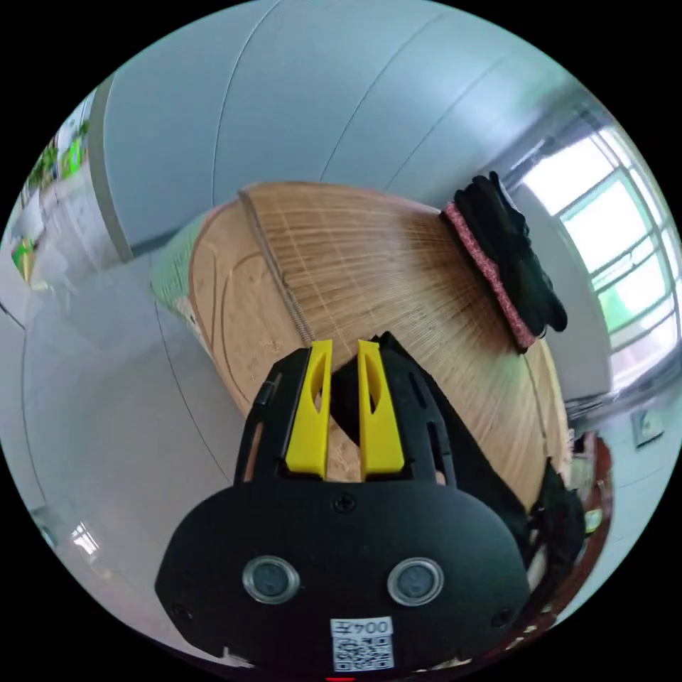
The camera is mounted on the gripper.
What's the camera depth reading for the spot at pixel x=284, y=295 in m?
0.207

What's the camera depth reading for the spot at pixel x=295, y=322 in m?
0.205

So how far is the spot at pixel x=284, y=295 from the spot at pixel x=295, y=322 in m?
0.034

